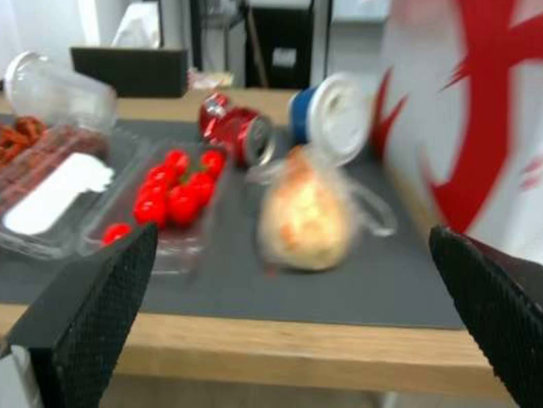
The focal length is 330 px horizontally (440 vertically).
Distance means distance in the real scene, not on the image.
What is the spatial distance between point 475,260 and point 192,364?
0.609 feet

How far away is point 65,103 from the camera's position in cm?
51.1

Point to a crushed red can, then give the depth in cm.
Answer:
[235, 130], 42.8 cm

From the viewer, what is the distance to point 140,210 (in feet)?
1.000

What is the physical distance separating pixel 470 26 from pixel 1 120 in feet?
2.335

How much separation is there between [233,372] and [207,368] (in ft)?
0.061

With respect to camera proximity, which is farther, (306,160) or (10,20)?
(10,20)

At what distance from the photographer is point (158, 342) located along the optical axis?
225 mm

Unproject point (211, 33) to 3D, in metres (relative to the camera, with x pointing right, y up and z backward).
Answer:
(-0.316, 0.678, -1.775)

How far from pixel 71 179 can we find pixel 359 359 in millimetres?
301

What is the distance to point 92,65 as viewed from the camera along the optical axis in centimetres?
70.5

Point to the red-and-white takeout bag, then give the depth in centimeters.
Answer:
(509, 122), 25.3 centimeters

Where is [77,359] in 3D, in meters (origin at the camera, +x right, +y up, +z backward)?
(-0.043, -0.026, -0.071)

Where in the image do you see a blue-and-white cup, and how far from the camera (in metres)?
[327, 117], 0.430 metres

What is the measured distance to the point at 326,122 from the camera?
0.430 m

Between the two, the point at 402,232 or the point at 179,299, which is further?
the point at 402,232

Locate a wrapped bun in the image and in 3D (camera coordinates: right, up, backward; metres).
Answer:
(305, 217), at (0.027, -0.009, -0.271)

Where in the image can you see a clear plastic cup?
(59, 95)

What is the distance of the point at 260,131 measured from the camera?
437mm

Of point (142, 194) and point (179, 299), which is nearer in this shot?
point (179, 299)

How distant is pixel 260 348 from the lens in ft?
0.732

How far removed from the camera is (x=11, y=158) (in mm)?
385
